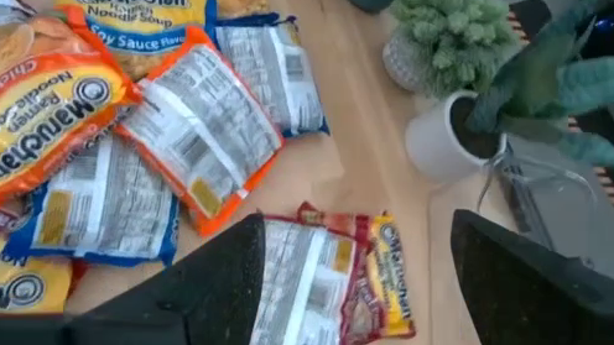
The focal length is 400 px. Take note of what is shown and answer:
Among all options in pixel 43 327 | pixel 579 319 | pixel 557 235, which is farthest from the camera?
pixel 557 235

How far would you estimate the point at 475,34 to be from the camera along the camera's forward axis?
40.9 cm

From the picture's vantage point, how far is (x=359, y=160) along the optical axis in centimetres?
45.7

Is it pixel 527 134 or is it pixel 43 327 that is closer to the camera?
pixel 43 327

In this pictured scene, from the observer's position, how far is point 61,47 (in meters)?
0.29

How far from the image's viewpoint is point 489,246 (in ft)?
0.28

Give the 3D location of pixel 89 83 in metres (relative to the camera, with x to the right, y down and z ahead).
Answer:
(-0.151, -0.062, 0.283)

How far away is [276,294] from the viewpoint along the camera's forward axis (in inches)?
12.48

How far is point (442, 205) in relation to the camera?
0.49 m

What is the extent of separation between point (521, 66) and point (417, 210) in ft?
0.62

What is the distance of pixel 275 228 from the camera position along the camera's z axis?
36.0 cm

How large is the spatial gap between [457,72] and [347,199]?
187 mm

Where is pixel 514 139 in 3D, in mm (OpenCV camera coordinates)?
(290, -47, 553)

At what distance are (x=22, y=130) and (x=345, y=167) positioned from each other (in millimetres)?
291

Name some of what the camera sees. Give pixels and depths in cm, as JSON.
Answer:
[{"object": "red packet", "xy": [308, 304], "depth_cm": 31.9}]

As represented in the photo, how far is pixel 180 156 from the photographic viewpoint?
321 millimetres

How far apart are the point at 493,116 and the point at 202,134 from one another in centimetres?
30.2

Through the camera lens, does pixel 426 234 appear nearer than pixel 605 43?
Yes
